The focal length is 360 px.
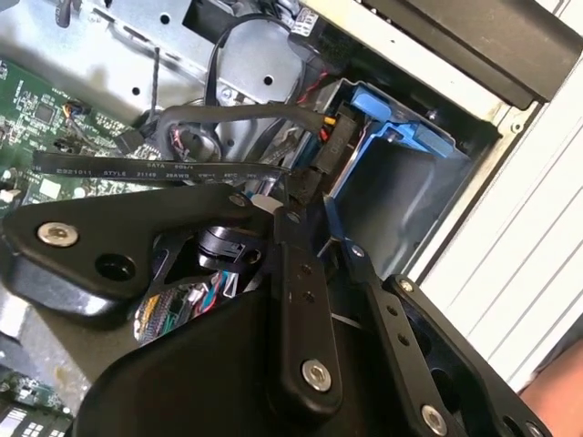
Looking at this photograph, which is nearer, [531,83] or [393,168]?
[531,83]

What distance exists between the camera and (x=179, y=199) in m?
0.10

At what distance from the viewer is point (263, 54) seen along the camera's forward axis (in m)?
0.19

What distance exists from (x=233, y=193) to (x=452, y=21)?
0.330 feet

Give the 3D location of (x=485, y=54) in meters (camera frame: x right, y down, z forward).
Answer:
(0.073, -0.061, 0.133)

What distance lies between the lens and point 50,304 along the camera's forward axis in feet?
0.21

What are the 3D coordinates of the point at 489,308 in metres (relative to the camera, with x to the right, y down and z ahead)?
(0.202, 0.092, 0.362)

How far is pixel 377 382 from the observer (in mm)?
73

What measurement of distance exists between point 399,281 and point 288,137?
10.2 cm

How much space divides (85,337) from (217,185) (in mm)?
62

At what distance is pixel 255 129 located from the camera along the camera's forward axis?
0.29 m

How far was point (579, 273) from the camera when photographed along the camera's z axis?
0.36 meters

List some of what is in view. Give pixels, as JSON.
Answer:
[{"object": "black wire connector", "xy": [310, 177]}]

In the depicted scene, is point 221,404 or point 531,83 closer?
point 221,404

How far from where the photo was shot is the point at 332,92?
0.15m

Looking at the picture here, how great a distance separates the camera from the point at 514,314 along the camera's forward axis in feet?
1.20

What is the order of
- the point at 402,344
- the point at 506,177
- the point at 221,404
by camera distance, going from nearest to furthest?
the point at 221,404 < the point at 402,344 < the point at 506,177

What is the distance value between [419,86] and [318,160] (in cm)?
5.1
